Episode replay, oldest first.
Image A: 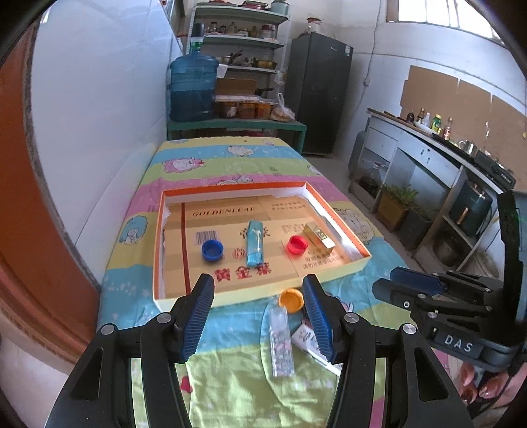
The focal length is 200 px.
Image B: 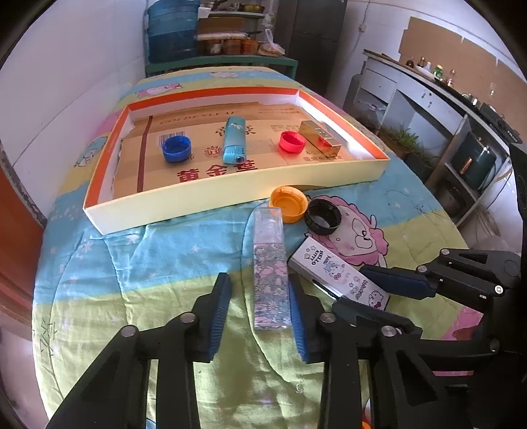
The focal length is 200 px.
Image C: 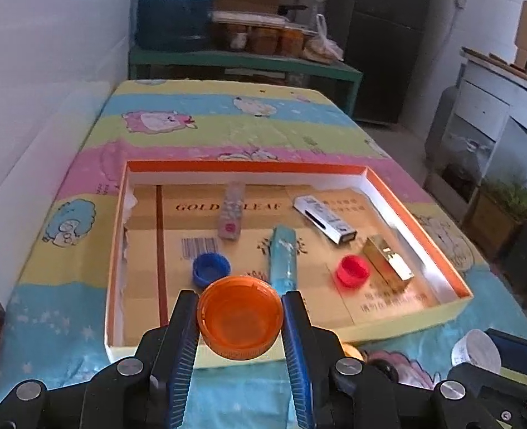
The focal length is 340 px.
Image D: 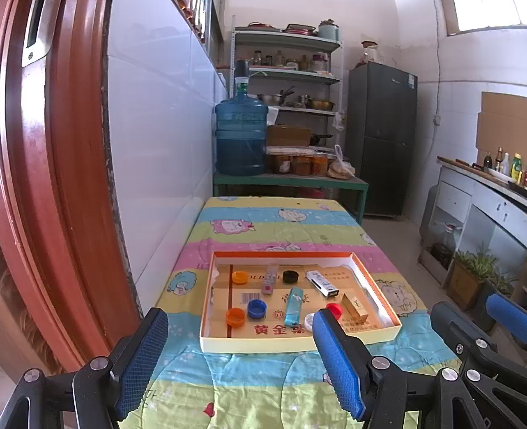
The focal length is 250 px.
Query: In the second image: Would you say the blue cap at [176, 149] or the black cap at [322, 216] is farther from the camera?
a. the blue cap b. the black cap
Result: a. the blue cap
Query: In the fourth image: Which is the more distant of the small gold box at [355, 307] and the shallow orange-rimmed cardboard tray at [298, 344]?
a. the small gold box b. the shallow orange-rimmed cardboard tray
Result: a. the small gold box
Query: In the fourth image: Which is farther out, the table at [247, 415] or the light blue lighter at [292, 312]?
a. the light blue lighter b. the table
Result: a. the light blue lighter
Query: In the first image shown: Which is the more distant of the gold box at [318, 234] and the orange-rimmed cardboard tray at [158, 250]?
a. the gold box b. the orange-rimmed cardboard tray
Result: a. the gold box
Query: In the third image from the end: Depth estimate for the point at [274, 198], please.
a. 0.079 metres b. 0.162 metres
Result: b. 0.162 metres
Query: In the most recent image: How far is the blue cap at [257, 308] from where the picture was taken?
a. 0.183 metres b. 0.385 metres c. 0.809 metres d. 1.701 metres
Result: b. 0.385 metres
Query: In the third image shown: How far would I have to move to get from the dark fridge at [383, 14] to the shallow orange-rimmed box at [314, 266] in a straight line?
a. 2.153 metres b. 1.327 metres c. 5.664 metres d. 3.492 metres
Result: a. 2.153 metres
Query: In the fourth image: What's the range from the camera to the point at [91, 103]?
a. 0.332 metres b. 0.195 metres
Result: b. 0.195 metres
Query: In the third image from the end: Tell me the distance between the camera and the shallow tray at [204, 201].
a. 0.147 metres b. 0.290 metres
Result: a. 0.147 metres
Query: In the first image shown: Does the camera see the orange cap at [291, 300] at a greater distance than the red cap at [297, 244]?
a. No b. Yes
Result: a. No
